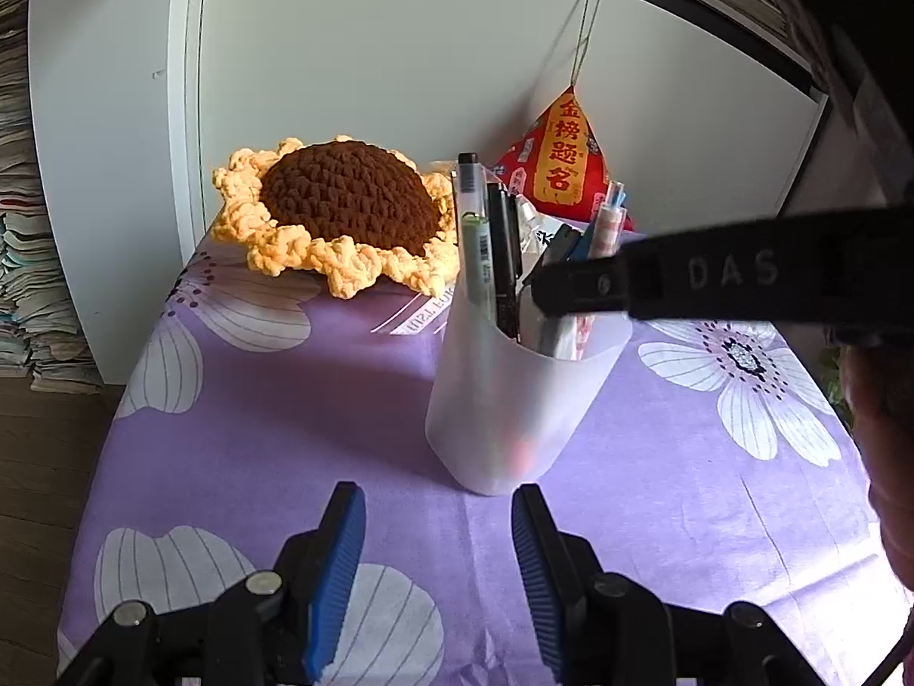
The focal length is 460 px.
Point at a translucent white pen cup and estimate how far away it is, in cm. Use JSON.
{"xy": [507, 406], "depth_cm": 17.9}
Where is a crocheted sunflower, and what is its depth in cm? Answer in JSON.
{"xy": [343, 208], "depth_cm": 27.9}
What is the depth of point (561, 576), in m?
0.082
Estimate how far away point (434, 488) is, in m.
0.221
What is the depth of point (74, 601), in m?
0.134
